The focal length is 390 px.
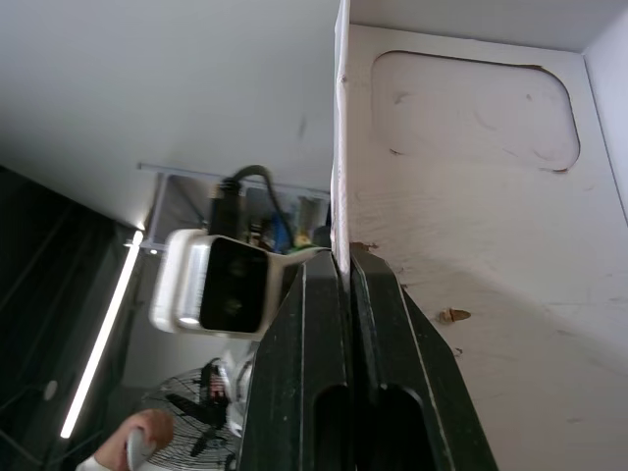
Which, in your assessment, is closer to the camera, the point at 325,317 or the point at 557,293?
the point at 325,317

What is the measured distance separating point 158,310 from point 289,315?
112 millimetres

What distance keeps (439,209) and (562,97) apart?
0.09 meters

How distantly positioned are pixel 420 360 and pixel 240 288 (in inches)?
4.83

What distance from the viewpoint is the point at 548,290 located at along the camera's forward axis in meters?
0.13

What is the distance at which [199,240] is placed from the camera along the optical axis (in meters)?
0.17

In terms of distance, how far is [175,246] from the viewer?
0.17 metres

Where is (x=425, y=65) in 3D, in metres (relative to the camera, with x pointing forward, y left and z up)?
(0.166, -0.050, 0.073)

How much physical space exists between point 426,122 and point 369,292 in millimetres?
102

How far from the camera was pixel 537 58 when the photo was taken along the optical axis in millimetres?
171

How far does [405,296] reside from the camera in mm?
73

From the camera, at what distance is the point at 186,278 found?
0.17 metres

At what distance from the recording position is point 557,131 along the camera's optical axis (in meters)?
0.16

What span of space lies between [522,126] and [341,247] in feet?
0.39

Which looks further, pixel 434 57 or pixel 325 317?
pixel 434 57

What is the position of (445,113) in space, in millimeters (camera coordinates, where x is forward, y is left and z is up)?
(155, -55, 49)

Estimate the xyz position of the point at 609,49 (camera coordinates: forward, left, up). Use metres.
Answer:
(0.161, -0.126, 0.078)

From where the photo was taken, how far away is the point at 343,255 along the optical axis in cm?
8.4

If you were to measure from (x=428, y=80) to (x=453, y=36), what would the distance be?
2.8 centimetres

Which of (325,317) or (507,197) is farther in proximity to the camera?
(507,197)

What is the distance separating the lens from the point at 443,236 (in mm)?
132
